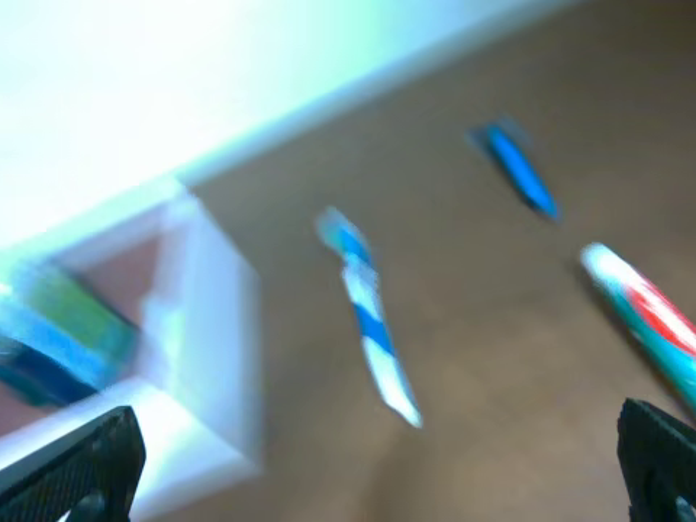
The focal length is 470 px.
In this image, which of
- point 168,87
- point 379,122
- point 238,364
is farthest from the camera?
point 168,87

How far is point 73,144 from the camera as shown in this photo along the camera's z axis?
1.909 ft

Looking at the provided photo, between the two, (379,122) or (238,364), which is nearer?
(238,364)

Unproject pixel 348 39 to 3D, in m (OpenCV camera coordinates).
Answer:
(0.002, -0.268, 0.567)

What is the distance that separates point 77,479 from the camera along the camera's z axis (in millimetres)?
80

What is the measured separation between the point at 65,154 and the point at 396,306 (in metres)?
0.491

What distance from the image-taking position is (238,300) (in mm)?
366

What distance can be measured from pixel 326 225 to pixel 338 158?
0.350 feet

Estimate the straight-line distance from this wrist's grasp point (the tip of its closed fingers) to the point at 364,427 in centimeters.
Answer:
18.4

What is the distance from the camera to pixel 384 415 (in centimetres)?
26.9

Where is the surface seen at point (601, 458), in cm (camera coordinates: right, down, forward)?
(11.6, 9.1, 21.0)

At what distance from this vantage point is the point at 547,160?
1.199 feet

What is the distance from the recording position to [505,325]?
278 millimetres

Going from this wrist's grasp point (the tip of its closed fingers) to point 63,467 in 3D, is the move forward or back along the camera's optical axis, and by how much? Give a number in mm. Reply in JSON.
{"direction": "back", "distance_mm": 18}

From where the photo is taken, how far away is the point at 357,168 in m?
0.465

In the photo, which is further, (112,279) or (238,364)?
(112,279)

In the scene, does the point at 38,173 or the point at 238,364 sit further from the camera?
the point at 38,173

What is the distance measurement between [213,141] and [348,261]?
0.335 meters

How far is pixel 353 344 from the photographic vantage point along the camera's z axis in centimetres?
31.4

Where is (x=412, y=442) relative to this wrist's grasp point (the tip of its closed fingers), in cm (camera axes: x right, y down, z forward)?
(3.1, 6.3, 15.6)

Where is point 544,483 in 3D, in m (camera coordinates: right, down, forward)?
(0.091, 0.103, 0.212)

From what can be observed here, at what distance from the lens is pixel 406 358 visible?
0.289 meters

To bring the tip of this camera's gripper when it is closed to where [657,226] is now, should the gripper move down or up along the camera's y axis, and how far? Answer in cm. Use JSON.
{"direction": "up", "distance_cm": 5.6}

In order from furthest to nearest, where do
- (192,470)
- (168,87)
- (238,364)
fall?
(168,87) → (238,364) → (192,470)

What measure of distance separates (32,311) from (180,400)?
15.4cm

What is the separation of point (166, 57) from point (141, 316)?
305mm

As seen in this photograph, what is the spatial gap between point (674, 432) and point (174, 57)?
59.4cm
